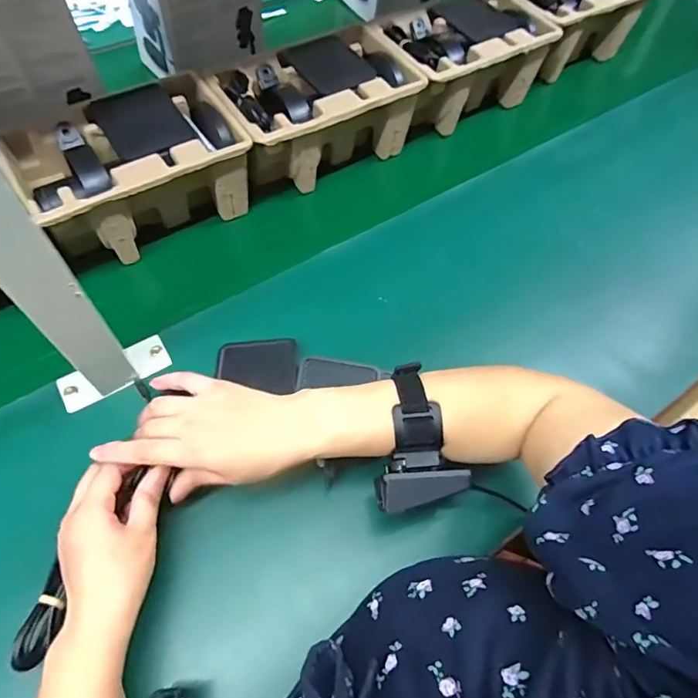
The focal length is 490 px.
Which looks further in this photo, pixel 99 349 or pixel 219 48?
pixel 219 48

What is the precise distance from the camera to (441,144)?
0.722 meters

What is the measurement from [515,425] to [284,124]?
38.7 cm

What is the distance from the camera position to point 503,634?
225mm

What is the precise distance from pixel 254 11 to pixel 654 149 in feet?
1.898

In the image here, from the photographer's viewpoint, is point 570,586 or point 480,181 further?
point 480,181

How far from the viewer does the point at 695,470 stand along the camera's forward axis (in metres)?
0.228

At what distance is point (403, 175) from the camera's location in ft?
2.381

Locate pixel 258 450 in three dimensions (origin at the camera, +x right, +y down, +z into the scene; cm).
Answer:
(-6.4, 7.1, 34.4)

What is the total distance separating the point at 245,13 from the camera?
657mm

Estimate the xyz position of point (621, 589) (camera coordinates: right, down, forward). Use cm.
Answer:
(11.4, 10.1, 20.8)

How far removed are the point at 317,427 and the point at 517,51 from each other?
57.8 cm

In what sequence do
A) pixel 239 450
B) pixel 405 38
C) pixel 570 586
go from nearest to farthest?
pixel 570 586 < pixel 239 450 < pixel 405 38

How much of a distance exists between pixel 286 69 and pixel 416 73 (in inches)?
6.10

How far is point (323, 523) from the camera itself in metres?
0.429

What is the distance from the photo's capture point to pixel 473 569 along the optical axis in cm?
26.8

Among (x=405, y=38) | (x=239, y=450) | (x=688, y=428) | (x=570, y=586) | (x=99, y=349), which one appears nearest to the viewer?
(x=570, y=586)

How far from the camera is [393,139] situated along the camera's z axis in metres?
0.631

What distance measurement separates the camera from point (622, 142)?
0.681 meters

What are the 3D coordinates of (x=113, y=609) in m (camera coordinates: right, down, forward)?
(-0.154, 0.170, 0.321)

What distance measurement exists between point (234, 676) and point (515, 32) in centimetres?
77.5

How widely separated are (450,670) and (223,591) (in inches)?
9.63

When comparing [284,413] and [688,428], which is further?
[284,413]
